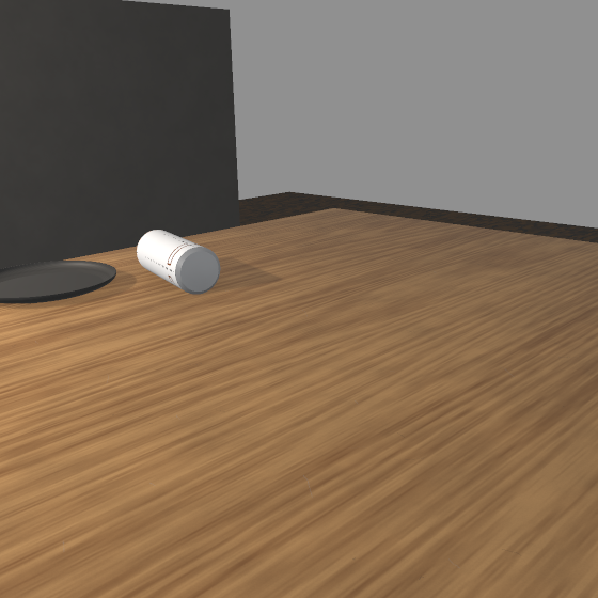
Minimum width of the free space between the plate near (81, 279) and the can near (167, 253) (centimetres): 3.2 cm
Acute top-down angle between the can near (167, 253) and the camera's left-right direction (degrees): 58°
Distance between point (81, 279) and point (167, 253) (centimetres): 12.7 cm
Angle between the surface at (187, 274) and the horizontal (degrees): 90°
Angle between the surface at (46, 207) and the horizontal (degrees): 90°
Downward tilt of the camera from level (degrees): 17°
